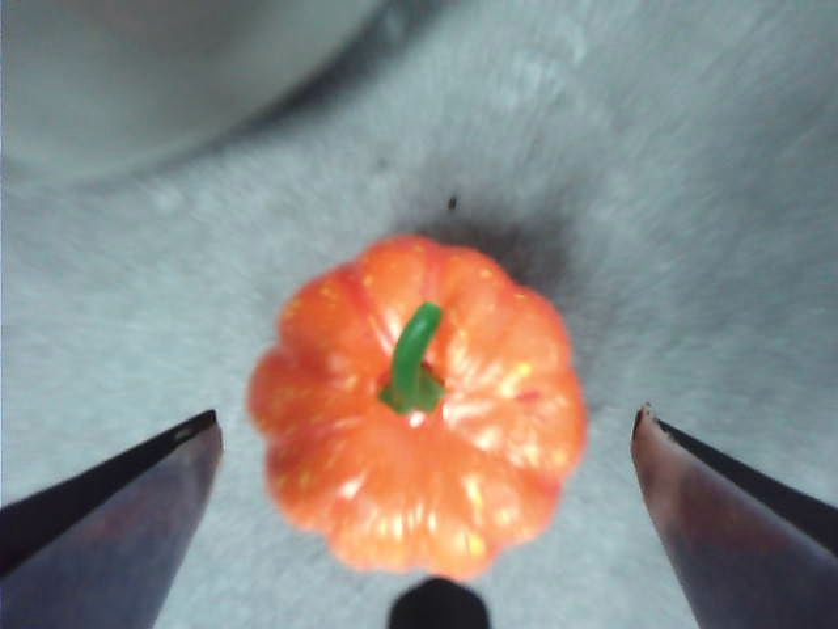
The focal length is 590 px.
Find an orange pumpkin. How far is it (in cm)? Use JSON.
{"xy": [417, 406], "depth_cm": 12.5}
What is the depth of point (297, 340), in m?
0.134
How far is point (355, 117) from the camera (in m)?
0.181
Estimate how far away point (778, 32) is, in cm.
17.6
